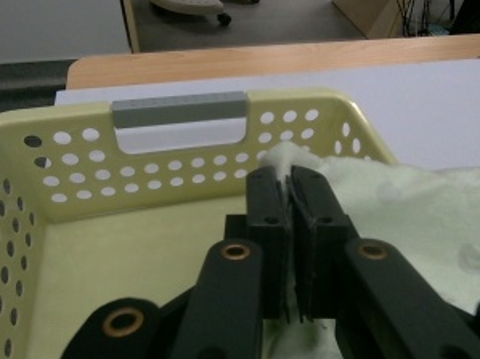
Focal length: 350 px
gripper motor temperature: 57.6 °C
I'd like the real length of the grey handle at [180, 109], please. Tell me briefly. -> I'd guess 77mm.
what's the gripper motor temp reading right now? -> 57.6 °C
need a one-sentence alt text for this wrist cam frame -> A black robot gripper holds a pale green cloth over a yellow-green plastic basket on a table.
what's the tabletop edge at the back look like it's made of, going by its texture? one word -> Wood
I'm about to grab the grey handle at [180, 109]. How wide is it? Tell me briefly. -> About 15mm across.
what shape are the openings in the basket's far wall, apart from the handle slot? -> Round to oval holes
